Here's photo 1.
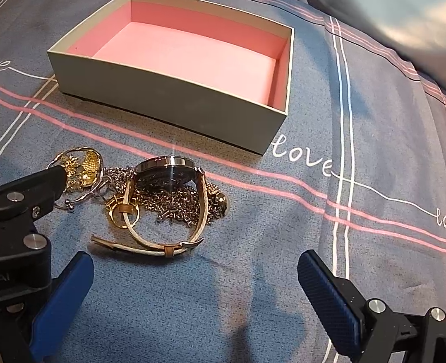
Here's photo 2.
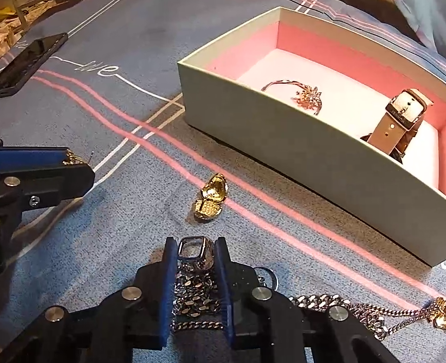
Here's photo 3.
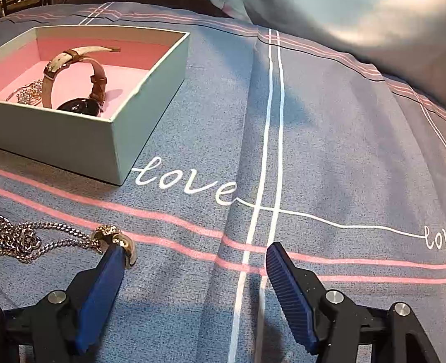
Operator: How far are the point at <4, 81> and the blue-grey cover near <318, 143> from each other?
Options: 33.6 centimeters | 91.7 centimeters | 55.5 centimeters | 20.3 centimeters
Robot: 33.6 centimeters
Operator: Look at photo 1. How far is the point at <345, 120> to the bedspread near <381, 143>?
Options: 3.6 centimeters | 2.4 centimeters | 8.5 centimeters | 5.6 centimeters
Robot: 5.6 centimeters
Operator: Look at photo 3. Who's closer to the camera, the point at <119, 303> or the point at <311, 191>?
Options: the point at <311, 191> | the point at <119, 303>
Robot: the point at <119, 303>
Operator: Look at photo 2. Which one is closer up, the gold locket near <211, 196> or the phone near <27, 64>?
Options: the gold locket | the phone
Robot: the gold locket
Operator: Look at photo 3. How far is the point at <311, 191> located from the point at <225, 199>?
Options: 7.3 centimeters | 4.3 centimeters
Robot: 7.3 centimeters
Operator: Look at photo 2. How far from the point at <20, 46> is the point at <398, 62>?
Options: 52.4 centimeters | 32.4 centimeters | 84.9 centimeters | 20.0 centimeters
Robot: 52.4 centimeters
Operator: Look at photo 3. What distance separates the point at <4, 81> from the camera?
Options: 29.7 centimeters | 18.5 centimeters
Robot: 18.5 centimeters
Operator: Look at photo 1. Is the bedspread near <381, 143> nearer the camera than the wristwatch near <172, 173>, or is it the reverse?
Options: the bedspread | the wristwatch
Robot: the wristwatch
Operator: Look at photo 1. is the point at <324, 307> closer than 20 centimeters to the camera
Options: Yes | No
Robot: Yes
